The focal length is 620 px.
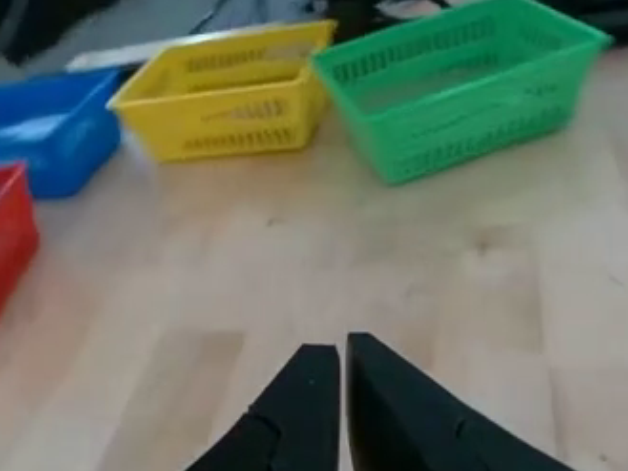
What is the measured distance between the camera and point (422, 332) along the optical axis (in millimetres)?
287

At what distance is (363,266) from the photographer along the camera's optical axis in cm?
33.4

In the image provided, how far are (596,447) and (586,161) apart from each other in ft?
0.636

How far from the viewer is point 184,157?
47.3 centimetres

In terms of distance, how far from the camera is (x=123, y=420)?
0.280 m

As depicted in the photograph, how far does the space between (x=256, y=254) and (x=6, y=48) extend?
0.172 meters

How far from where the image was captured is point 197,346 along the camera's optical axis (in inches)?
12.23

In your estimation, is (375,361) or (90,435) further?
(90,435)

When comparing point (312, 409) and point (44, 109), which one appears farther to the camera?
point (44, 109)

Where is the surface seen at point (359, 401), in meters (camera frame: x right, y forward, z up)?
(0.007, 0.090, -0.024)

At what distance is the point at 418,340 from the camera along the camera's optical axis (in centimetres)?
28.5

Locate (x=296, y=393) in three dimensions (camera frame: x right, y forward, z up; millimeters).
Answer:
(-2, 80, -21)

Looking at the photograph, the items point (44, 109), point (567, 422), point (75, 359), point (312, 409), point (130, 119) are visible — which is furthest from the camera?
point (44, 109)

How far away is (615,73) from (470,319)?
0.259m

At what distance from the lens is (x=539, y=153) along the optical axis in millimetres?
384

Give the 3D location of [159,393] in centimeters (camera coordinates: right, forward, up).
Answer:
(-7.4, 29.0, -7.6)

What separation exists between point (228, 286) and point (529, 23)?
10.66 inches

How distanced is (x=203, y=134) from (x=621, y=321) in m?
0.301

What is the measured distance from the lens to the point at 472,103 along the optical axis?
0.363 metres

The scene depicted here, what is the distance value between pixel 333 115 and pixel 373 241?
16.8cm

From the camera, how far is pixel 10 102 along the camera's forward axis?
0.534 metres

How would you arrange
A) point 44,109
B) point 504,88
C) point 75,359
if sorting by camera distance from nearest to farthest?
point 75,359 → point 504,88 → point 44,109
